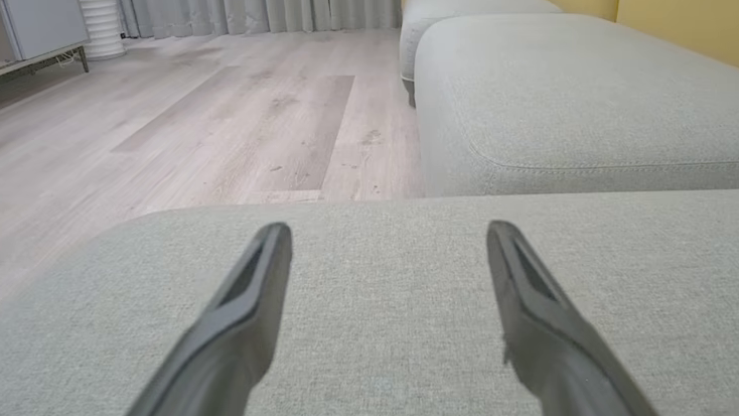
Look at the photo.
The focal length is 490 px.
<question>Can you tell how far the spot at pixel (82, 222) is from the camera?</question>
<answer>Looks like 1194 mm.</answer>
<question>Can you tell how far the spot at pixel (505, 6) is from the camera?</question>
<answer>Looks like 1738 mm.</answer>
<question>Can you tell how far the spot at pixel (331, 386) is from the camera?</question>
<answer>Looks like 238 mm.</answer>
<question>Can you tell how far the spot at pixel (476, 308) is from the camera?</question>
<answer>Looks like 276 mm.</answer>
<question>Can you tell how far the spot at pixel (27, 32) is from the camera?</question>
<answer>Looks like 2198 mm.</answer>
<question>Can you tell how far the spot at pixel (464, 187) is from the camera?</question>
<answer>Looks like 613 mm.</answer>
<question>Please tell me the depth of the spot at pixel (114, 283) as seen from the camera.</question>
<answer>Maybe 343 mm.</answer>
<question>Next, the distance between the spot at pixel (114, 283) and the spot at pixel (82, 222).</question>
<answer>That's roughly 993 mm.</answer>
